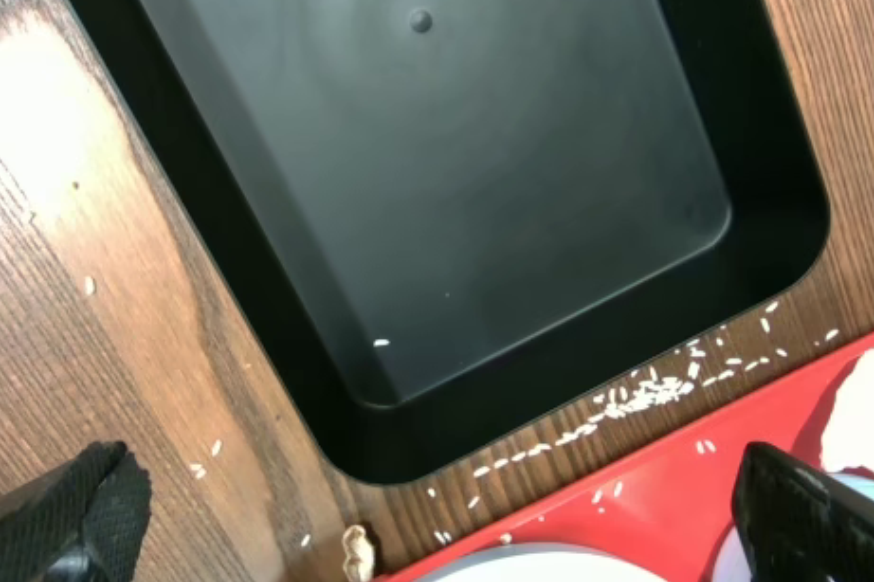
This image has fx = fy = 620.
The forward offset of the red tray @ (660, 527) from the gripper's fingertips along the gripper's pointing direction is 114 mm.
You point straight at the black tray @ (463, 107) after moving 9 mm right and 23 mm up.
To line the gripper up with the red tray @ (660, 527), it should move 95 mm right and 147 mm down.
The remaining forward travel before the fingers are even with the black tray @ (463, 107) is 152 mm.
